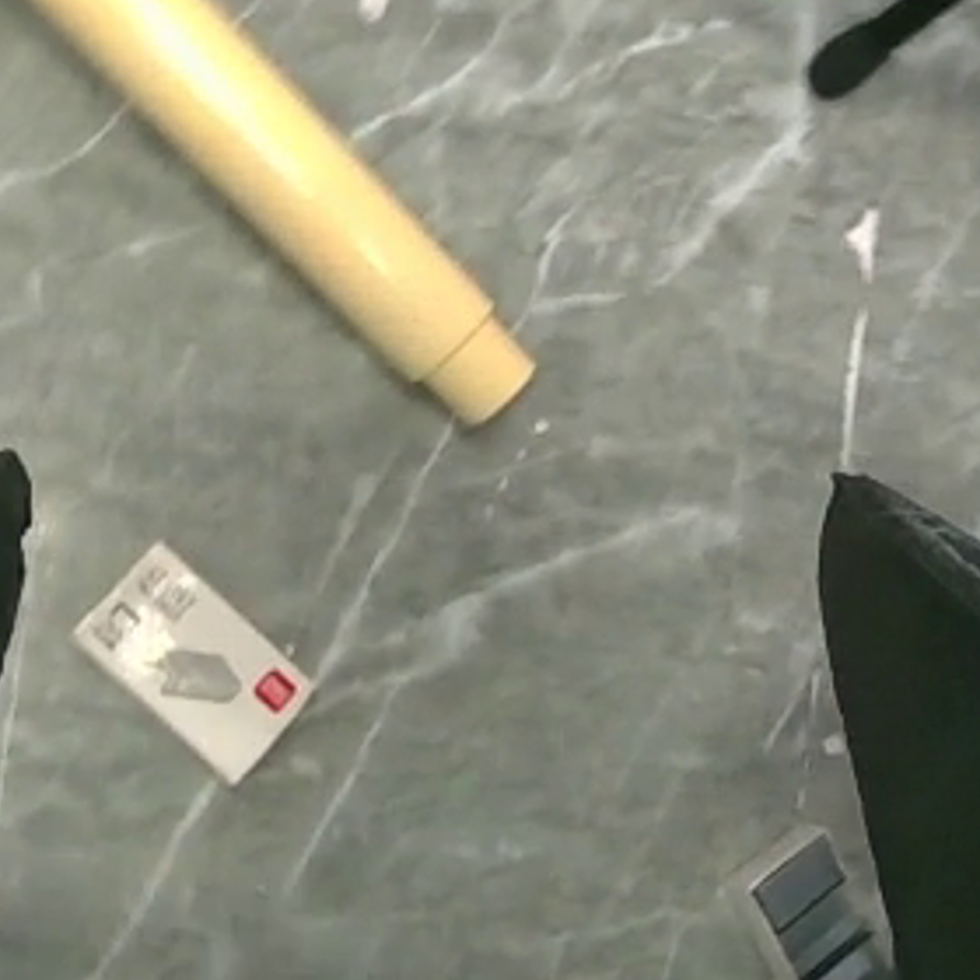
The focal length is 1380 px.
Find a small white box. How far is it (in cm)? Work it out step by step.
Position in the image: (166, 631)
Edges: (115, 589), (275, 737)
Apparent size = √((275 − 115)² + (737 − 589)²) = 218 px
True size ≈ 5.3 cm
Distance = focal length × true size / apparent size = 1380 × 5.3 / 218 = 33.6 cm
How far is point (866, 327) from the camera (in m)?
0.443
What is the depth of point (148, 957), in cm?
32.6
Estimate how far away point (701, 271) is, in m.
0.427
